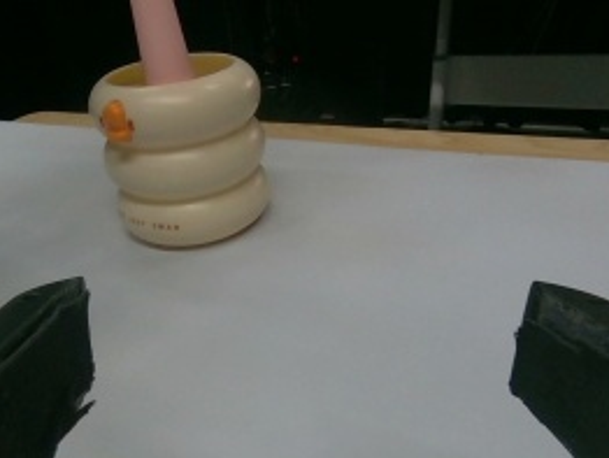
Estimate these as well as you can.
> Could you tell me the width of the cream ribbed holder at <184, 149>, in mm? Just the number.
96
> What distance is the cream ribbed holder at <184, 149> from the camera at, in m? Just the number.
0.282
